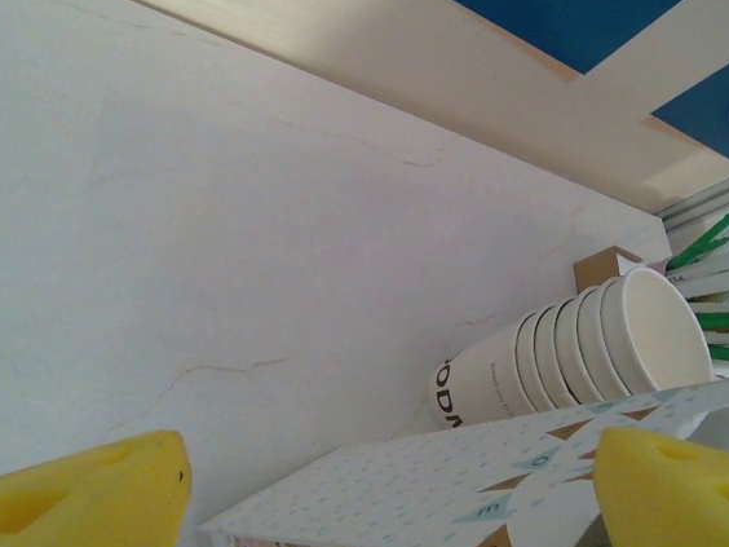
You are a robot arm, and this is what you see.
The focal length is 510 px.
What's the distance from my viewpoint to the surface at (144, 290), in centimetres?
About 33.3 cm.
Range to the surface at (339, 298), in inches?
About 16.1 in.
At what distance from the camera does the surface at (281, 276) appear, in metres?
About 0.389 m.
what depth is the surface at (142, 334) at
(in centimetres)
About 32.3 cm.
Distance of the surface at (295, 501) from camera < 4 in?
Nope.
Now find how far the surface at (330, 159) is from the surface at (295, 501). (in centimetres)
About 30.0 cm.
